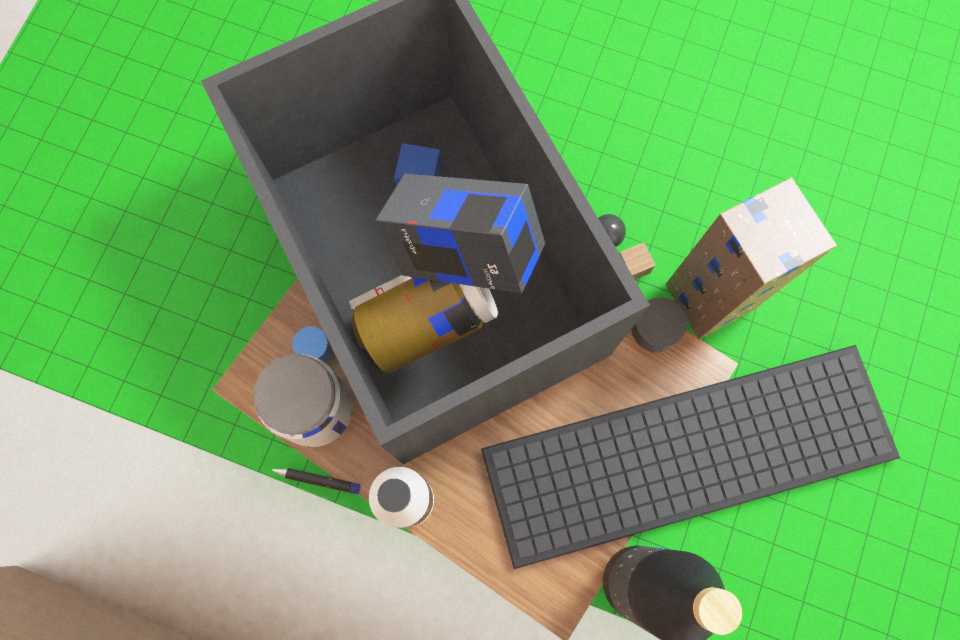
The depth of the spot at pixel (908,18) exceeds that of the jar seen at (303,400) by 9.2in.
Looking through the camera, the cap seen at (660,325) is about 35.6in away.
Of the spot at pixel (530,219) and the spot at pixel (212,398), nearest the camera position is the spot at pixel (530,219).
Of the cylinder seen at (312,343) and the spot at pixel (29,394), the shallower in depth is the cylinder seen at (312,343).
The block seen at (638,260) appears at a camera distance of 36.4in.
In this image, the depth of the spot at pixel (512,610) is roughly 58.5in.
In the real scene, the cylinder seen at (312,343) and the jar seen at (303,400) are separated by 4.3in, point to point.
